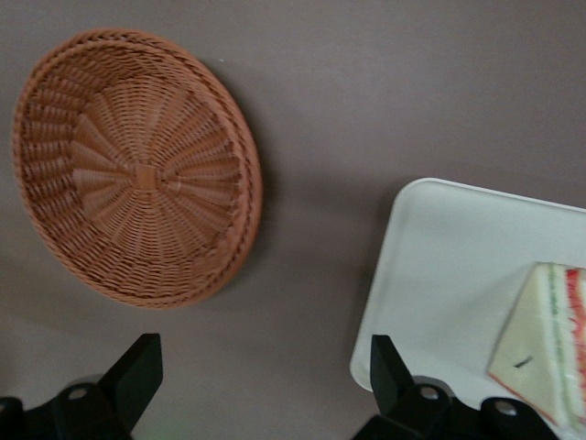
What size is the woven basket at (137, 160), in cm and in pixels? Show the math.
Actual size ~ 28.5 cm
Opposite edges: (58, 48), (218, 289)
Size in pixels = sqrt((218 - 58)**2 + (289 - 48)**2) = 289 px
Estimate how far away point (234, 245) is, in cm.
36.7
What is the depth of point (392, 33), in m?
0.332
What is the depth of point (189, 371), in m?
0.493
